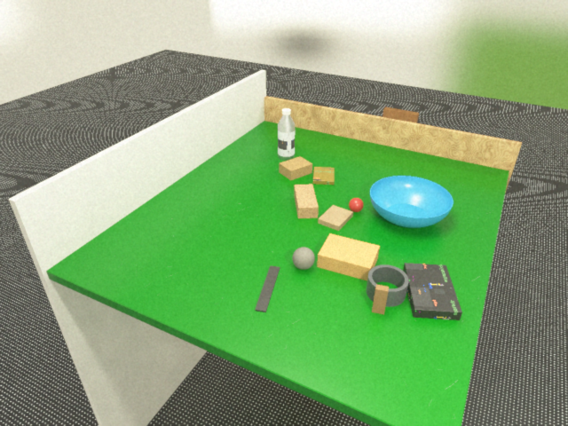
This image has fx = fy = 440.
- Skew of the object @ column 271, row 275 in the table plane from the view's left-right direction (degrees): 79°
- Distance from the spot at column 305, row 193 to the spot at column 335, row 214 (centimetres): 12.2 cm
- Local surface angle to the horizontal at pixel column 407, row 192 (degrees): 45°
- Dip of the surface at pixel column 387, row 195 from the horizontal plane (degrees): 42°
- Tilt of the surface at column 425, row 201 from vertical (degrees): 50°
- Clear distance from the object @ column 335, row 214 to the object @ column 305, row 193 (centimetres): 1.4 cm
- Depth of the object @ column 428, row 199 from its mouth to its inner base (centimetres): 6.9 cm
